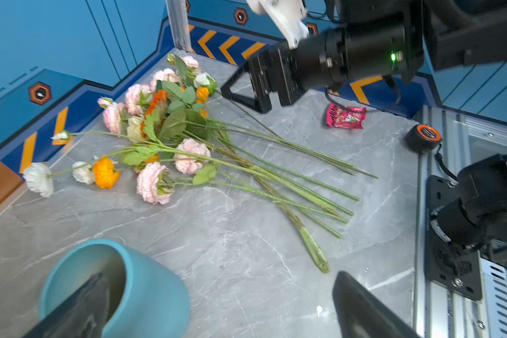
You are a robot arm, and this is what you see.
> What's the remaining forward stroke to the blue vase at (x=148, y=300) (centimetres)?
6.8 centimetres
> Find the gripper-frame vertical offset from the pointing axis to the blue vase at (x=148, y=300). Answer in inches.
4.4 inches down
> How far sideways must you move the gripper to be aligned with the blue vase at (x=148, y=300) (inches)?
2.5 inches to the left
